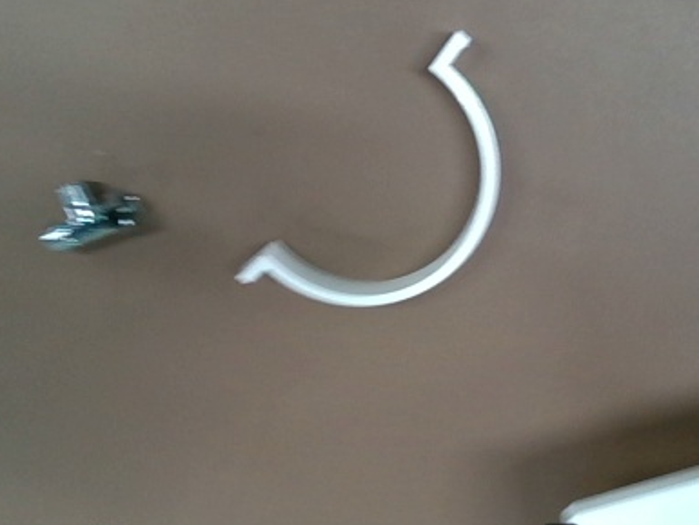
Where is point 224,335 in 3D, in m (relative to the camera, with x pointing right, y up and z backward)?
(-0.083, -0.048, -0.471)

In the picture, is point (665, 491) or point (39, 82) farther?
point (39, 82)

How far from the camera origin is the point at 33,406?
0.503m

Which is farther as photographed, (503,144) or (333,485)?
(333,485)

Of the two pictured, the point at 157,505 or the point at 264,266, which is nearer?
the point at 264,266

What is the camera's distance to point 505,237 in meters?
0.432

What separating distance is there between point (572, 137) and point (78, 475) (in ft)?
1.356

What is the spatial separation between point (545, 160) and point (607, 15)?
8.7 cm

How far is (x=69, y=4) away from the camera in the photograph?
42.2 cm

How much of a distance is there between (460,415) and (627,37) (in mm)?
257

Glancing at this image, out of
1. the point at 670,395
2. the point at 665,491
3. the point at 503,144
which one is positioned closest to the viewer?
the point at 665,491

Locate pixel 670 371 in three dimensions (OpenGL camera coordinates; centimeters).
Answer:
(20.9, -7.1, -44.4)

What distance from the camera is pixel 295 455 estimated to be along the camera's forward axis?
0.492 meters

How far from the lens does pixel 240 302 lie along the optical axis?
0.463 meters

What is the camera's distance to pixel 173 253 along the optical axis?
0.459 meters

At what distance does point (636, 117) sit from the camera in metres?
0.403

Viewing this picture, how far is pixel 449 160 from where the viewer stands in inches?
16.63

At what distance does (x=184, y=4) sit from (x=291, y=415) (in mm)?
269

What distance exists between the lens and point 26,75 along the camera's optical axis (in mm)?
437

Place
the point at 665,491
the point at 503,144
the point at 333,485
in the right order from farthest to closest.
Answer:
1. the point at 333,485
2. the point at 503,144
3. the point at 665,491

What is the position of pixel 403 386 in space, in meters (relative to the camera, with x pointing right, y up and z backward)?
(0.037, -0.083, -0.467)

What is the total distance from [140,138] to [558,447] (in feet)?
1.108

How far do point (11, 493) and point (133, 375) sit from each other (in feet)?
0.473
